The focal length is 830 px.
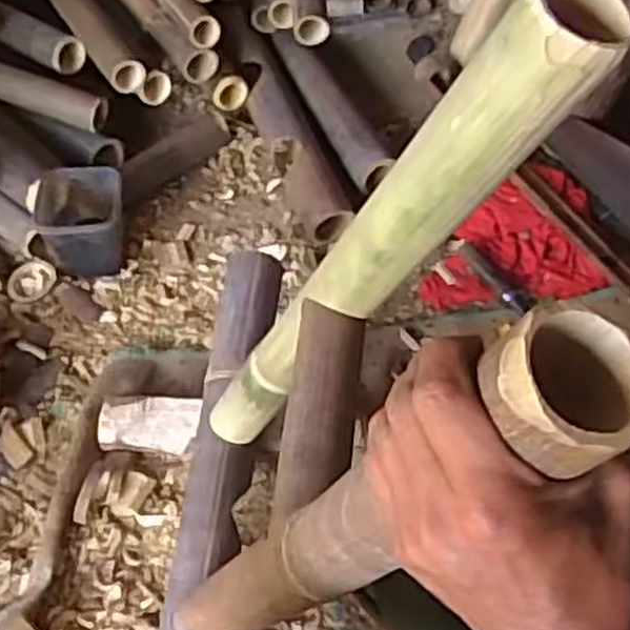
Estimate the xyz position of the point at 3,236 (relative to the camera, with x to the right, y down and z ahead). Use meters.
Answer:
(-0.456, -0.115, 1.218)

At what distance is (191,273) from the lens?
3.910 ft

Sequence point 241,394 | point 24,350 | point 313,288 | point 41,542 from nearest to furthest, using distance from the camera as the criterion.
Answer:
point 313,288
point 241,394
point 41,542
point 24,350

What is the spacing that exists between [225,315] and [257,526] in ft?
0.817

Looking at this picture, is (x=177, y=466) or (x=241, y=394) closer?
(x=241, y=394)

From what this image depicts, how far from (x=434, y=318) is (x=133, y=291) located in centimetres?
42.2

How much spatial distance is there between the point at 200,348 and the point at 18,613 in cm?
39.8

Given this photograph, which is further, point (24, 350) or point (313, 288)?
point (24, 350)

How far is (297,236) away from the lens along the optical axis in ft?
3.939

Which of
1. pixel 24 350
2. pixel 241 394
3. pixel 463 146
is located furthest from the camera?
pixel 24 350

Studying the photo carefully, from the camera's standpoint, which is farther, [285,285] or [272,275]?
[285,285]

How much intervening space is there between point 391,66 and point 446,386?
1198mm

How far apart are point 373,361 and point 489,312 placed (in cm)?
17.2

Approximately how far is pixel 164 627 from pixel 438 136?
0.593 m

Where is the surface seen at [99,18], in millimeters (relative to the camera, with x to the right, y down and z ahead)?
(-329, -452, 1278)

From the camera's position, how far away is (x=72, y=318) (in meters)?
1.138

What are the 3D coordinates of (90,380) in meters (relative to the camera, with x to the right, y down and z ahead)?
(-0.295, 0.086, 1.091)

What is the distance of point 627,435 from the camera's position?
0.288 meters

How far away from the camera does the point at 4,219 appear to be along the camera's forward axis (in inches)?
47.85

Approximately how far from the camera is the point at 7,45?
133.7 centimetres

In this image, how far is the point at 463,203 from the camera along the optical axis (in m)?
0.508

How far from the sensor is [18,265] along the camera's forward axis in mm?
1198

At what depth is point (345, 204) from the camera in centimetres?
116.0
